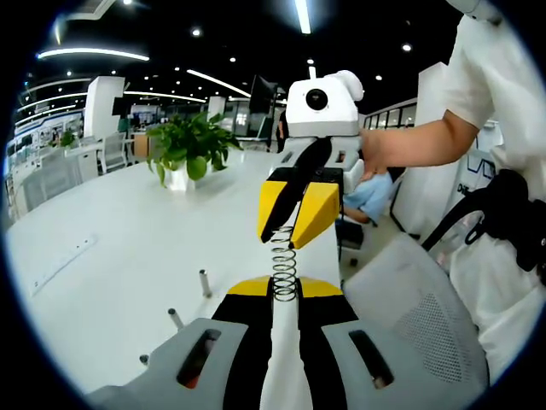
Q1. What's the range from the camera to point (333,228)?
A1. 21.3 in

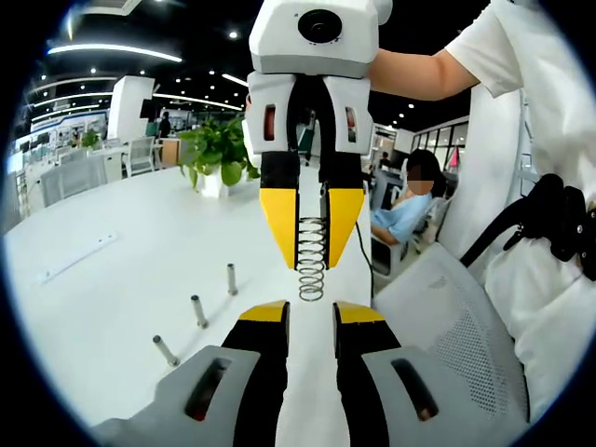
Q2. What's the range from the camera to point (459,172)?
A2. 85.3 in

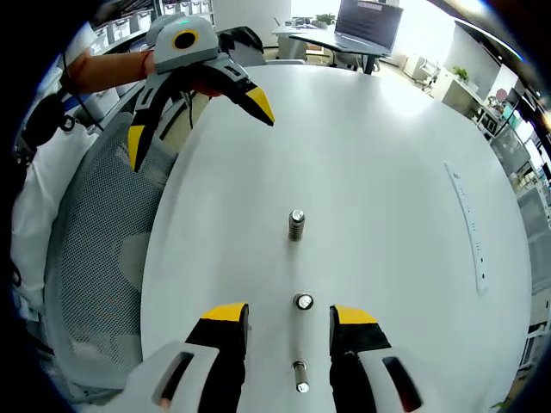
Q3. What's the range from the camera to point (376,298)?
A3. 7.5 in

